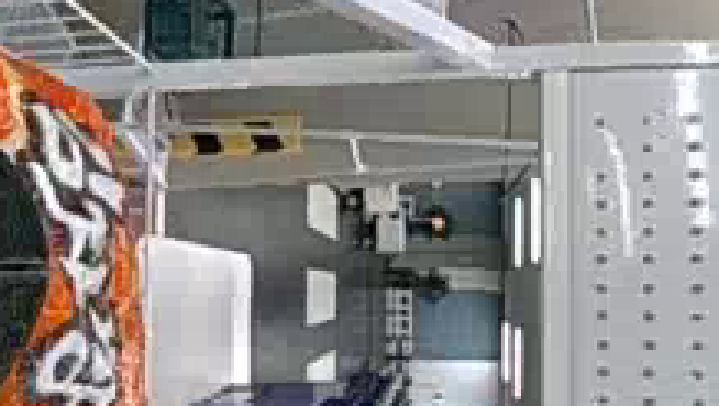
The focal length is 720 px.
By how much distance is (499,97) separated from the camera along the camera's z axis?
216.0 cm

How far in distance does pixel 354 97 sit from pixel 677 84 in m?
1.809

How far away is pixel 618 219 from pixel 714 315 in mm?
74

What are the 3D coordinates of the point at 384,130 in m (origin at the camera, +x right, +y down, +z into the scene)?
(0.069, -0.221, 2.269)

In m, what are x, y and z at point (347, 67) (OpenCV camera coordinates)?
(-0.009, -0.083, 0.453)

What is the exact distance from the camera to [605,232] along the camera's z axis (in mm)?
429

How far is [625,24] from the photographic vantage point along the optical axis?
2.062 m

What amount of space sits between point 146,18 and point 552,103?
1632mm

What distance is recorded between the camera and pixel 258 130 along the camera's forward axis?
2013 mm

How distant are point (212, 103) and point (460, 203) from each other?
723.8cm

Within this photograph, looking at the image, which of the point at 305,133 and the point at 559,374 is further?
the point at 305,133

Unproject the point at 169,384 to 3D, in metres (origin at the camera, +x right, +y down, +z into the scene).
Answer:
(-0.297, 0.283, 1.073)

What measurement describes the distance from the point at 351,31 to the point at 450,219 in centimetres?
719.8

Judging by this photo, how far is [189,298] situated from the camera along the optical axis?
117.2 centimetres

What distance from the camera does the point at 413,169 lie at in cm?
237.8

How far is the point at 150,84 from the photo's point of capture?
18.42 inches

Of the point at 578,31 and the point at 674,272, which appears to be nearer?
the point at 674,272

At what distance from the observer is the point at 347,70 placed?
454 mm

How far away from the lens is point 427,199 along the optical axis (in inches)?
364.64

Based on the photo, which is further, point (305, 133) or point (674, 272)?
point (305, 133)

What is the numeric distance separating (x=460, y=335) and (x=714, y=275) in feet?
28.081
